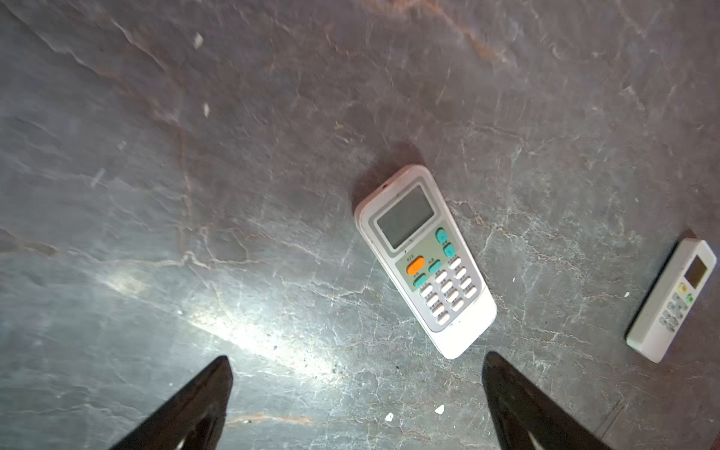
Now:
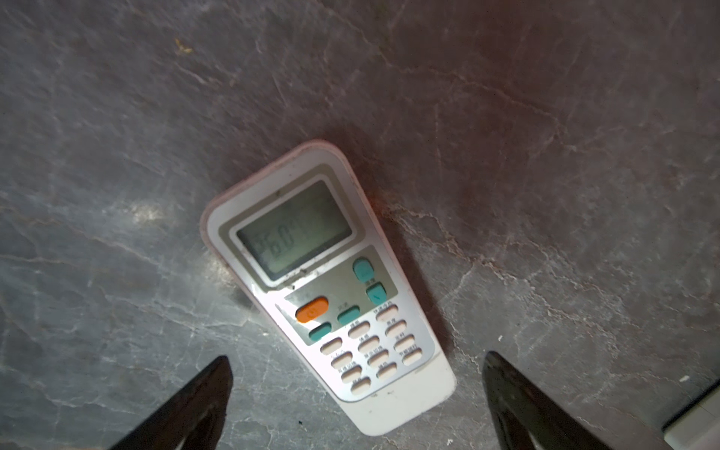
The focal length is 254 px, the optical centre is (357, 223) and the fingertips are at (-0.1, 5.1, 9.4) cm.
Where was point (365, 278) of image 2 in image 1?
[442, 240]
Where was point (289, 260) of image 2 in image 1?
[401, 235]
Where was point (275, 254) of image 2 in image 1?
[394, 232]
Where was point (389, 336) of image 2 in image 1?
[457, 278]
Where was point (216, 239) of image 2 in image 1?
[366, 226]
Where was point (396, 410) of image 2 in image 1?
[463, 338]
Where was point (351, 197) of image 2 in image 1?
[433, 193]
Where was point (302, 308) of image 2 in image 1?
[410, 264]
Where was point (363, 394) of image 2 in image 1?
[445, 324]
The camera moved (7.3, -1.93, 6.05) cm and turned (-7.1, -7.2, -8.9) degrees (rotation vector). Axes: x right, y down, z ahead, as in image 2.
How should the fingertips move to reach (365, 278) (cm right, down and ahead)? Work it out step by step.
Match in image 1: (442, 240)
Lens distortion: small
With the camera's turn undone = (442, 240) rotated by (7.1, 7.2, 8.9) degrees = (477, 225)
Shift in x = 477 - 365 = 112 px
Pixels from centre = 477 - 357 = 120 px
Depth = (focal length · move right - pixels from centre · move ahead) / shift = (254 · 7.3 - 120 · 6.05) / 112 = (1854.2 - 726) / 112 = 1128.2 / 112 = 10.1 cm
Right of the camera ≈ 0.3 cm
Down from the camera ≈ 2.0 cm
Offset = (right, down, depth) - fingertips = (0.3, 2.0, 10.1) - (-0.1, 5.1, 9.4) = (0.4, -3.1, 0.7) cm
Would the fingertips close on that exact spot? no
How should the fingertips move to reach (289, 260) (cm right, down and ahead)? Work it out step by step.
Match in image 1: (401, 235)
Lens distortion: small
With the camera's turn undone = (401, 235) rotated by (7.1, 7.2, 8.9) degrees = (435, 213)
Shift in x = 435 - 289 = 146 px
Pixels from centre = 435 - 357 = 78 px
Depth = (focal length · move right - pixels from centre · move ahead) / shift = (254 · 7.3 - 78 · 6.05) / 146 = (1854.2 - 471.9) / 146 = 1382.3 / 146 = 9.5 cm
Right of the camera = (x - centre x) · depth / focal length = (289 - 357) · 9.5 / 254 = -2.5 cm
Down from the camera = (y - centre y) · depth / focal length = (260 - 223) · 9.5 / 254 = 1.4 cm
Offset = (right, down, depth) - fingertips = (-2.5, 1.4, 9.5) - (-0.1, 5.1, 9.4) = (-2.4, -3.7, 0.1) cm
Would the fingertips close on that exact spot? no
